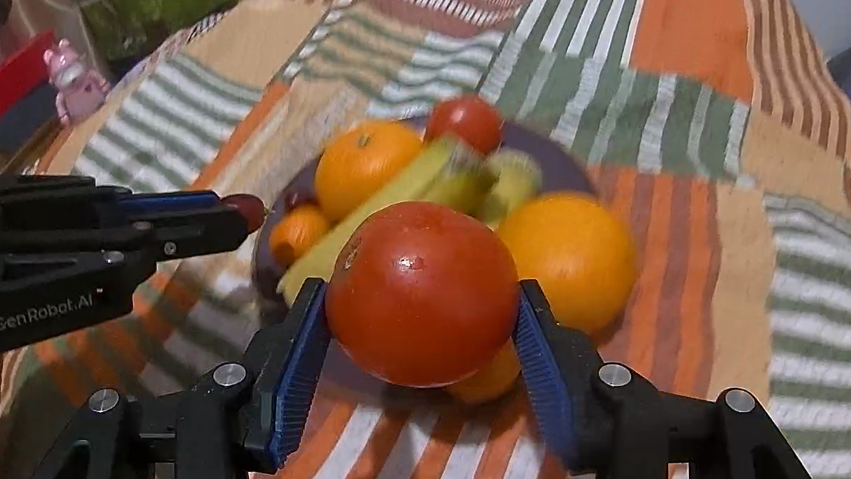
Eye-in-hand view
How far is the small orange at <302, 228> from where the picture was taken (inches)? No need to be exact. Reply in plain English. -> The small orange at <302, 228> has a depth from the camera of 9 in.
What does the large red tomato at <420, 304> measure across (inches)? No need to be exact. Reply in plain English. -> The physical width of the large red tomato at <420, 304> comes out to 2 in.
